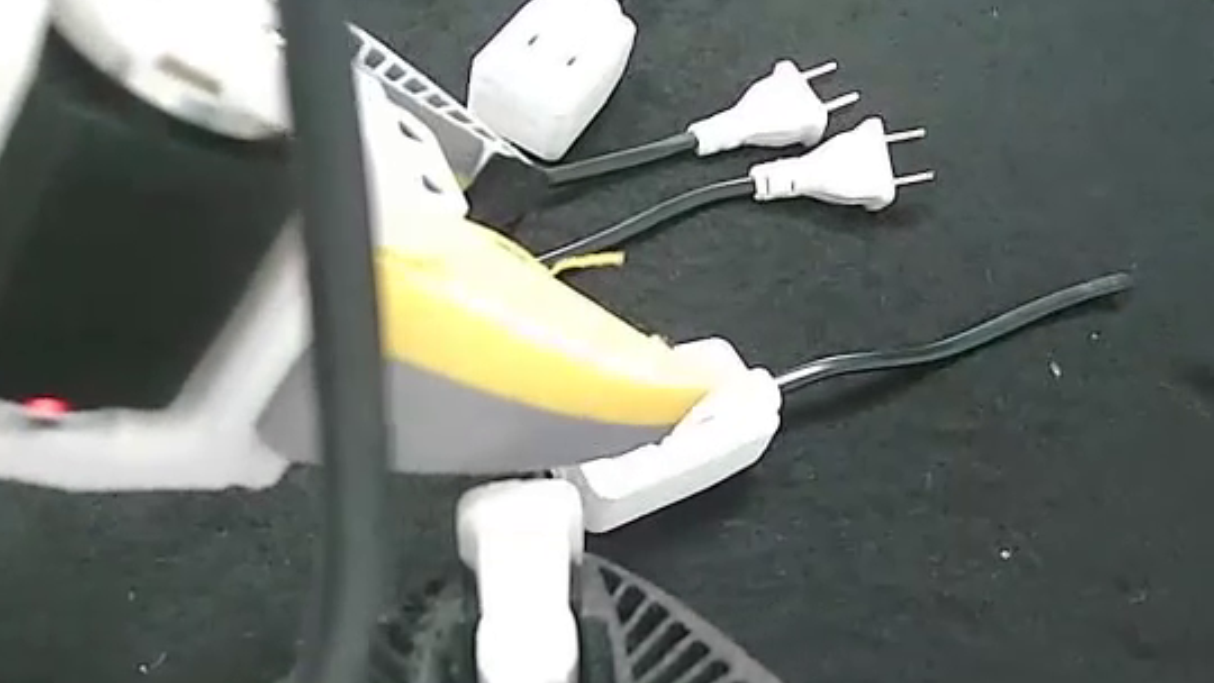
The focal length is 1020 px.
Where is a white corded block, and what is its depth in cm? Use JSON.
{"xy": [518, 526], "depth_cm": 12.7}
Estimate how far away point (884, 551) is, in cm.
23.9
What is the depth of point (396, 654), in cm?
11.1
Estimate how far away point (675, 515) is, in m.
0.23
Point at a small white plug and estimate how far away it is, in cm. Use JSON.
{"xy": [848, 169], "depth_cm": 29.0}
